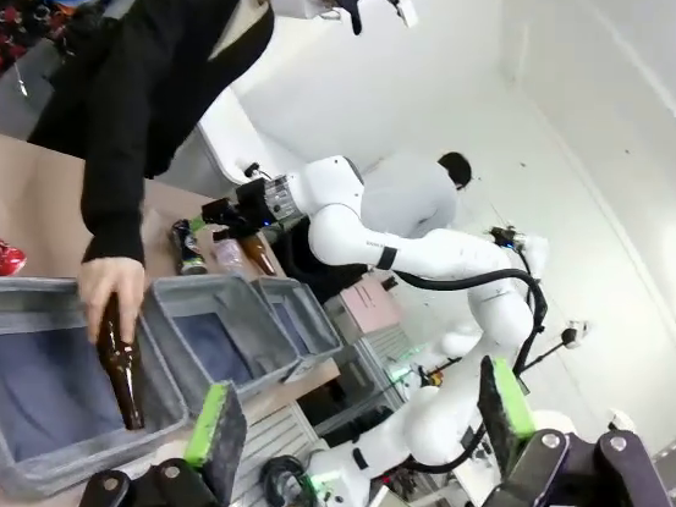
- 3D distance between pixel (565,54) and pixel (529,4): 0.37 m.
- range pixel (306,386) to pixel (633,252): 3.12 m.
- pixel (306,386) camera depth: 1.05 m.
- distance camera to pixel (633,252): 2.98 m.
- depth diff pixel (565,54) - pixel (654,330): -0.65 m.
